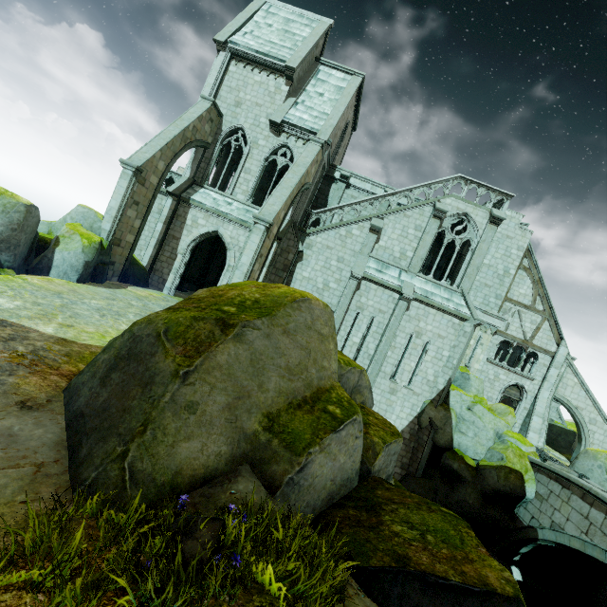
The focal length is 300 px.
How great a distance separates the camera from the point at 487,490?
1432cm

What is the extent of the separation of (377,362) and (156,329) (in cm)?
1425

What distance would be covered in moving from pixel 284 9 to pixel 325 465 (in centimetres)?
2762

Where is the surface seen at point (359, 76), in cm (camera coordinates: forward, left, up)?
(2059, -383, 1541)

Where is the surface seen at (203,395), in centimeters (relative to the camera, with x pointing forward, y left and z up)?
(473, 156, -144)

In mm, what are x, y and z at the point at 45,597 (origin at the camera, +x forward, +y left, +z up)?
(2342, 1994, -2265)

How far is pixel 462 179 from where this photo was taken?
732 inches

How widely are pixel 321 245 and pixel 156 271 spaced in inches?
407

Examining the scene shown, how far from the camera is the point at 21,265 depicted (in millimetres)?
11570

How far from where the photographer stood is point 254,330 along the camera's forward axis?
5.83 m

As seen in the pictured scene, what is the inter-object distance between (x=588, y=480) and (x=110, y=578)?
21.2 m

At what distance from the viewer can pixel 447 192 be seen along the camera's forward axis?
18.6 metres

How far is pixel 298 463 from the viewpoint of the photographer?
4.79m

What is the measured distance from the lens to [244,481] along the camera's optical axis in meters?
4.45

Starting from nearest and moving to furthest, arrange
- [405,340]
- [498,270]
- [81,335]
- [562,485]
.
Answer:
[81,335] → [562,485] → [405,340] → [498,270]

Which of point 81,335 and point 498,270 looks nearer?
point 81,335

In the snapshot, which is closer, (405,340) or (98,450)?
(98,450)

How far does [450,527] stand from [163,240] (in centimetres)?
1907

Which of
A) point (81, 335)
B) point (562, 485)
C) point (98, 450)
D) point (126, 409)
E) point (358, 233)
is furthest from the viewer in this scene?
point (358, 233)

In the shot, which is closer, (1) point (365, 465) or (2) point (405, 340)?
(1) point (365, 465)

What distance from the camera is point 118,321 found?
10.2 metres

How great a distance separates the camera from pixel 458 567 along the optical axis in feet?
13.6

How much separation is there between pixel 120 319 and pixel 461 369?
18.6 metres
